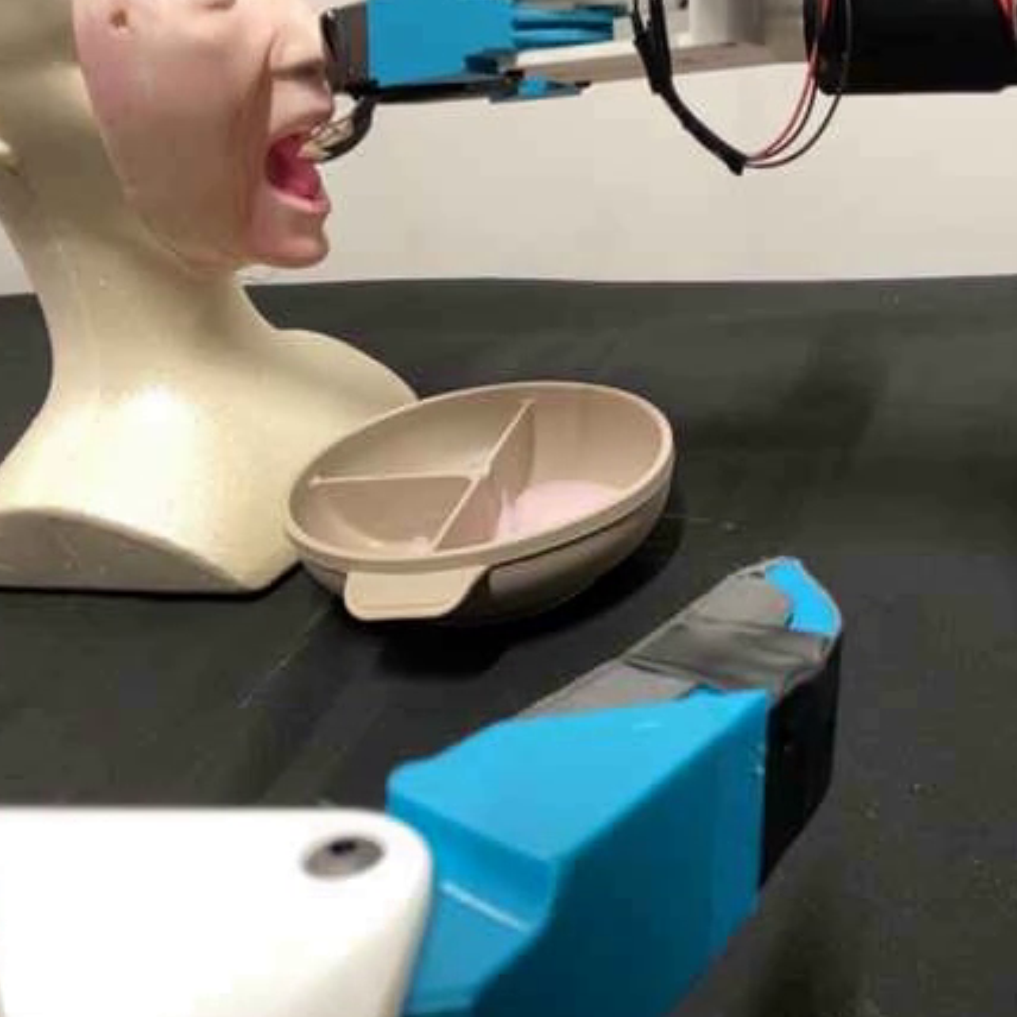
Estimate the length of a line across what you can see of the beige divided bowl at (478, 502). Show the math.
Actual size ≈ 16.5 cm
Edge pixels: (288, 525), (668, 482)
Apparent size = √((668 − 288)² + (525 − 482)²) = 382 px
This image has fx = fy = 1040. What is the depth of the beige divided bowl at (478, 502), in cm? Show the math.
Depth = focal length × actual size ÷ apparent size = 1040 × 16.5 ÷ 382 = 44.9 cm
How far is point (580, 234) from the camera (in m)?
0.826
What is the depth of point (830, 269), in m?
0.764
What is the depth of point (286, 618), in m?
0.455
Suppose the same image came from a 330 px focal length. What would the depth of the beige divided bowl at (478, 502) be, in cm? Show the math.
Depth = focal length × actual size ÷ apparent size = 330 × 16.5 ÷ 382 = 14.3 cm
